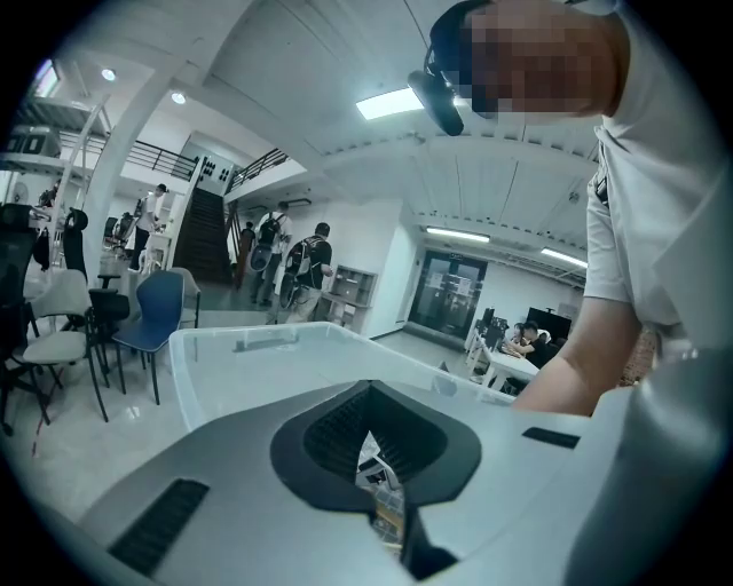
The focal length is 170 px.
Depth estimate for the spot at pixel (276, 160), please. In m, please. No need to be exact. -> Roughly 2.8 m
How much distance separates the camera from the spot at pixel (407, 175)? In m, please. No need to be exact. -> Roughly 2.5 m
closer to camera: the spot at pixel (438, 180) or the spot at pixel (338, 284)? -> The spot at pixel (438, 180)
